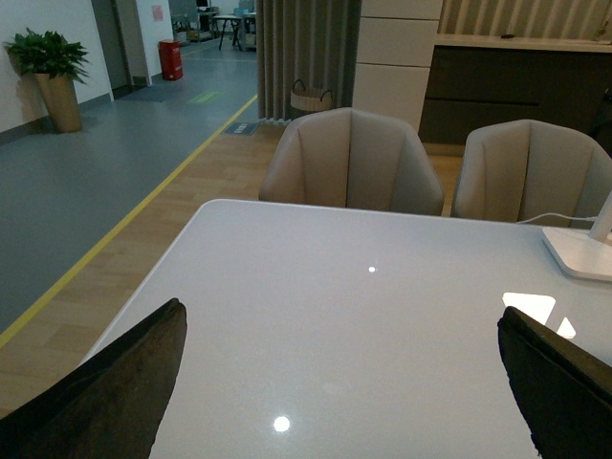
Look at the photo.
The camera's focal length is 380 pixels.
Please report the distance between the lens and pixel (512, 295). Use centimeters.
Around 63.1 centimeters
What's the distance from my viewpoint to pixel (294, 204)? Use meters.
Around 0.902 meters
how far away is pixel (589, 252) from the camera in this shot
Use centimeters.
Around 71.0 centimeters
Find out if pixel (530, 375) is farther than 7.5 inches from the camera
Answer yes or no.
No
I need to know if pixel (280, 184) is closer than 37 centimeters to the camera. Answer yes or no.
No
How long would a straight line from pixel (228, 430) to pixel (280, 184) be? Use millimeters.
Around 596 millimeters
